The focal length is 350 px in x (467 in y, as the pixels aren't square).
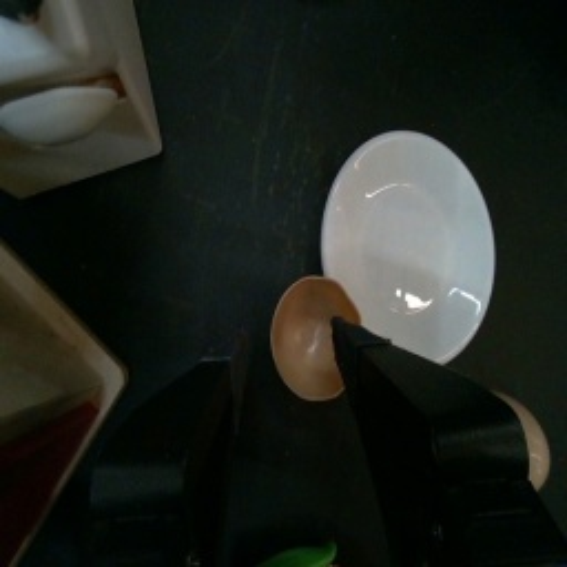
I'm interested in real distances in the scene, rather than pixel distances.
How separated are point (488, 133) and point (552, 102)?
49 millimetres

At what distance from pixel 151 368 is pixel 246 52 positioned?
143 millimetres

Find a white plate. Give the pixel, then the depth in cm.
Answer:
(410, 233), 19.9 cm

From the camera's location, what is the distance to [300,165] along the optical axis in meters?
0.198

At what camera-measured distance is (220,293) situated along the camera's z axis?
19.0cm

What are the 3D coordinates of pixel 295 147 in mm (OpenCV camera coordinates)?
(6, -60, 198)

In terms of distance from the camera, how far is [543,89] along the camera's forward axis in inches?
8.70

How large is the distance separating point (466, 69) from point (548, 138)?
63 millimetres

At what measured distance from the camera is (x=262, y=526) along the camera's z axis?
7.34 inches

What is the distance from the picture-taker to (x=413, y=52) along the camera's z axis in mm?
211

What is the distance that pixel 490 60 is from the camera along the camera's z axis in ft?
0.713

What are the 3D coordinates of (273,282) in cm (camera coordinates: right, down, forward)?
(-0.6, -0.2, 19.3)

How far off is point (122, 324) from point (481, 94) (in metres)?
0.236

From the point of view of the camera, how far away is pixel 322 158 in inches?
7.87

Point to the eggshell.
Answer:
(308,346)

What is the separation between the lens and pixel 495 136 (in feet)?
0.706
